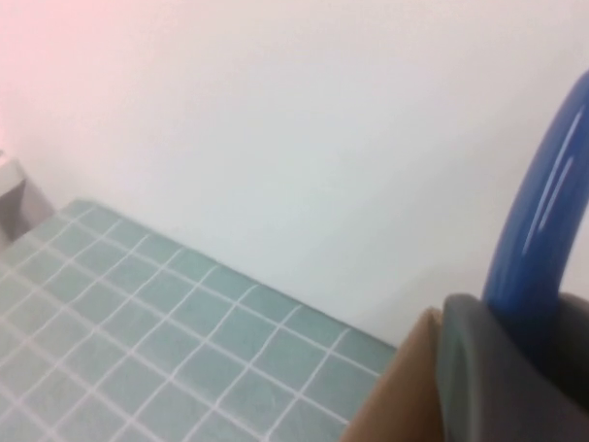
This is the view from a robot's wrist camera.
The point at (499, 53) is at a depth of 33.4 centimeters.
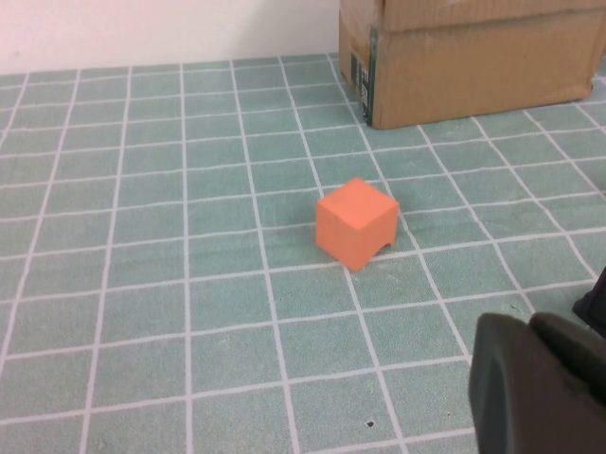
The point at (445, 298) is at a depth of 33.3 centimeters.
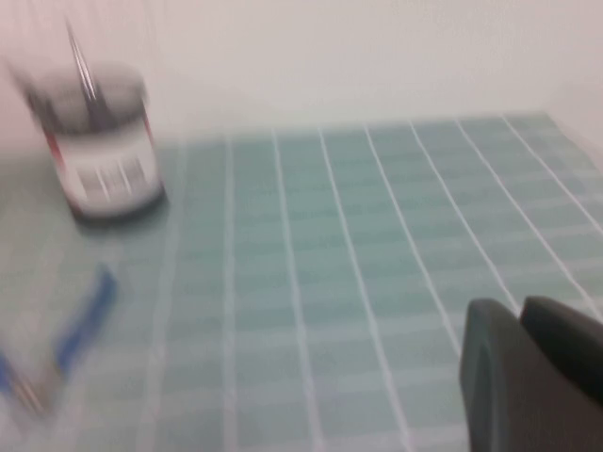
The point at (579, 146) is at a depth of 60.2 centimeters.
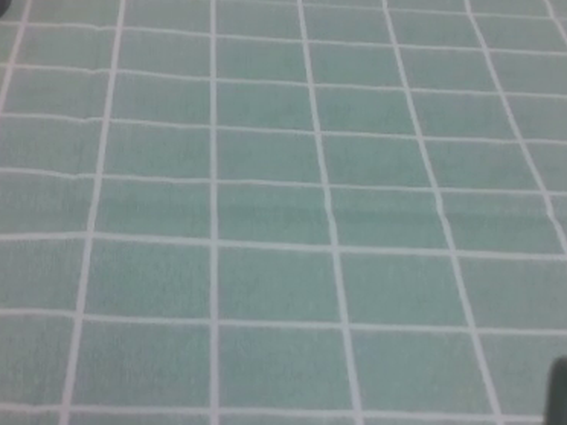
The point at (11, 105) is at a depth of 39.8 centimeters.
